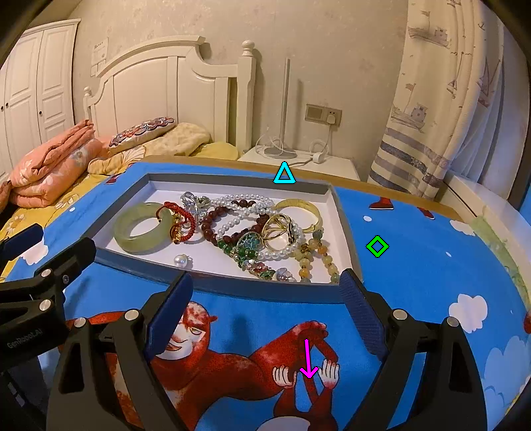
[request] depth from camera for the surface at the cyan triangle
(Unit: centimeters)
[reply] 37.9 centimetres
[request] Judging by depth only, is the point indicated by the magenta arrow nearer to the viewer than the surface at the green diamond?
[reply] yes
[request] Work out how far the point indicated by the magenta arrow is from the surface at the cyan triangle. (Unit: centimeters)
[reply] 33.3 centimetres
